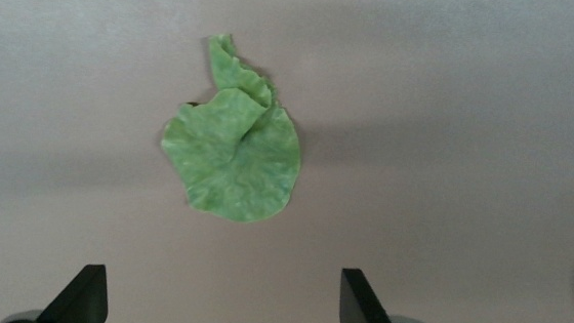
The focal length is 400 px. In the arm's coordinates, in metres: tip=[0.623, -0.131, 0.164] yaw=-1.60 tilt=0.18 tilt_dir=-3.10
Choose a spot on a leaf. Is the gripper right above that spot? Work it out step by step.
Leaf: pixel (233, 149)
Going straight down, the gripper lands at: (233, 162)
Error right in the picture: about 0.001 m
Error up in the picture: about 0.013 m
Picture right, in the arm's axes = (cos(yaw), sin(yaw)) = (cos(-1.60), sin(-1.60)) = (-0.029, -1.000)
Picture up, in the arm's axes = (-sin(yaw), cos(yaw)) = (1.000, -0.029)
Move = error right * picture right + error up * picture up = 0.001 * (-0.029, -1.000) + 0.013 * (1.000, -0.029) = (0.013, -0.001) m
New position = tip + move = (0.623, -0.131) + (0.013, -0.001) = (0.636, -0.132) m
Length of the move = sqrt(0.013^2 + (-0.001)^2) = 0.013 m
Lined up (within 0.02 m)? 0.013 < 0.02, so yes
